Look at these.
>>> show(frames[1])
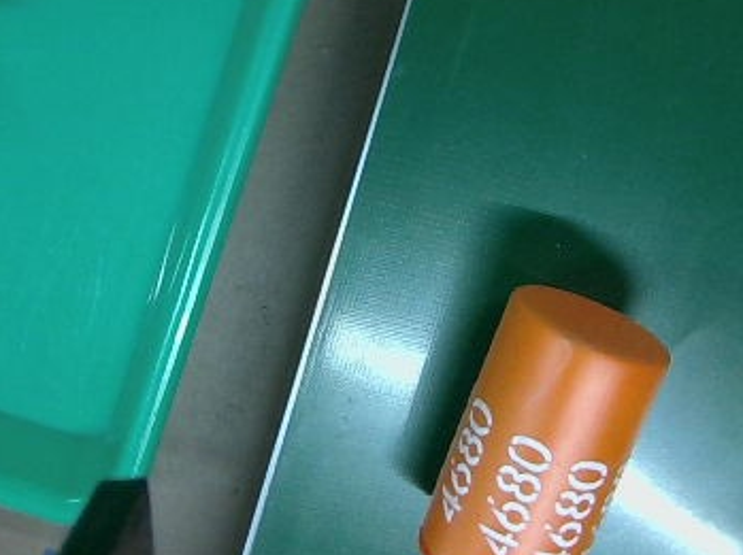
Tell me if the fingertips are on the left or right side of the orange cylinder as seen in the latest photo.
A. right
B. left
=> B
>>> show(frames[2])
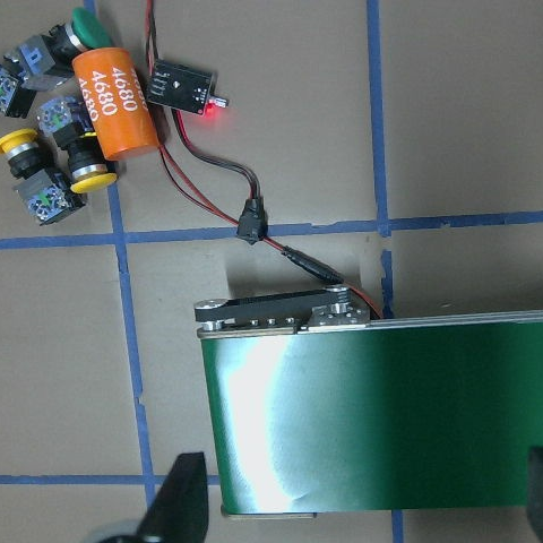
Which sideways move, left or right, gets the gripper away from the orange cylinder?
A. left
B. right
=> B
